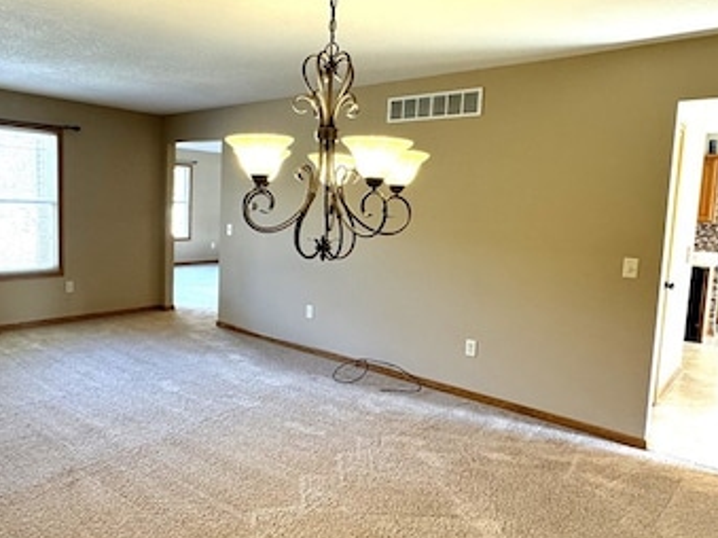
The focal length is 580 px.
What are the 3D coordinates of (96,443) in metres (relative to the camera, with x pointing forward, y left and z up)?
(3.25, 1.53, -1.01)

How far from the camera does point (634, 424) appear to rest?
3.86 m

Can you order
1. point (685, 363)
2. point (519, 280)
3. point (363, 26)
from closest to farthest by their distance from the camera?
point (363, 26)
point (519, 280)
point (685, 363)

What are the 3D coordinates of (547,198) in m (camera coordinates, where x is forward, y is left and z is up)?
(4.11, -1.25, 0.49)

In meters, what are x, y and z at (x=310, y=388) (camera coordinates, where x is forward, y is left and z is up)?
(4.48, 0.40, -0.91)

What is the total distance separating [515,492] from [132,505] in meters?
1.90

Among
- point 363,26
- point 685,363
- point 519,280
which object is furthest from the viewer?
point 685,363

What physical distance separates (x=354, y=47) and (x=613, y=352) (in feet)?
8.42

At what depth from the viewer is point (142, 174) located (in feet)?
22.1

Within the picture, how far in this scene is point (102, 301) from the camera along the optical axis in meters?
6.54

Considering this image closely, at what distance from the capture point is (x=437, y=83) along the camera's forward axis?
181 inches

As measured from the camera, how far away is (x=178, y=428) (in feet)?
11.6

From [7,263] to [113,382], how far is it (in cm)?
241

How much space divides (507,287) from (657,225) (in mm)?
1030

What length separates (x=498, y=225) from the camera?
14.2 ft

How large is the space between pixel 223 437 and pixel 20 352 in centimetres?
265

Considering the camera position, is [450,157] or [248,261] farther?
[248,261]

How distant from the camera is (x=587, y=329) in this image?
13.2ft

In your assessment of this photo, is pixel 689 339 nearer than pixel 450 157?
No

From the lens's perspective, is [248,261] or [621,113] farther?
[248,261]

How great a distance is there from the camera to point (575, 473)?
3.38 metres

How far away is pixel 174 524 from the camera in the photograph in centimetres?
254

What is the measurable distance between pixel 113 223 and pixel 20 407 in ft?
10.6
